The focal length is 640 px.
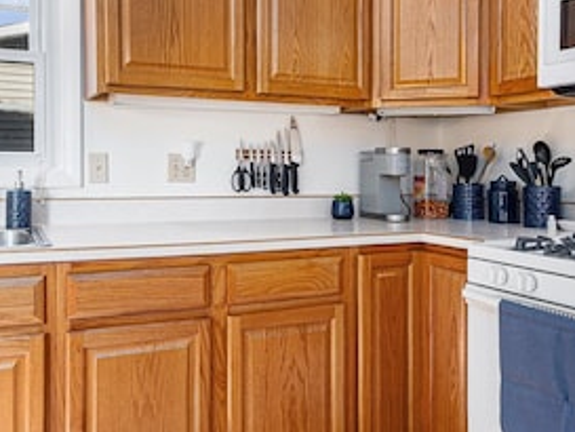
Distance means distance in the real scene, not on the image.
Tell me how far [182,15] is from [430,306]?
136cm

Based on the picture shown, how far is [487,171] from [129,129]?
156 centimetres

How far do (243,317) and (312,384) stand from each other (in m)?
0.36

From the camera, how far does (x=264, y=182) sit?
2.71 metres

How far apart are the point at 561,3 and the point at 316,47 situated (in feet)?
2.87

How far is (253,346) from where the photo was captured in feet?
6.90

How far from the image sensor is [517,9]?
2312 mm

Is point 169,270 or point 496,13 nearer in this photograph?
point 169,270

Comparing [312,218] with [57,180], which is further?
[312,218]

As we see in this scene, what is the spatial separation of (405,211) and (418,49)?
0.68 meters

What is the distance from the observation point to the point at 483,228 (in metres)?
2.43

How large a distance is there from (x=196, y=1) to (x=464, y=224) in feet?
4.44

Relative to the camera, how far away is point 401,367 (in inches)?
93.4

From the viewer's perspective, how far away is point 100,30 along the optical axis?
2084mm

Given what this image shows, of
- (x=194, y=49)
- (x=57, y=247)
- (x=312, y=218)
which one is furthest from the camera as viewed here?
(x=312, y=218)

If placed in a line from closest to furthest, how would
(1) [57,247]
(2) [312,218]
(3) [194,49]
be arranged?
(1) [57,247]
(3) [194,49]
(2) [312,218]

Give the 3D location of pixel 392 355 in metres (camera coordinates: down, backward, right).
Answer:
(0.50, -2.35, 0.38)

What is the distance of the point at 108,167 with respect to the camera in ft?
7.97

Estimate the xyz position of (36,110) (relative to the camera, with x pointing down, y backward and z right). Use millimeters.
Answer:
(-407, -2387, -964)

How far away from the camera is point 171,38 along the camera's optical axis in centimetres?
218

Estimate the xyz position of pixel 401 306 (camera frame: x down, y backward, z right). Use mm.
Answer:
(322, -2344, 408)

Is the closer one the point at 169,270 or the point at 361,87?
the point at 169,270

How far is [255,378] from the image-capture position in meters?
2.12
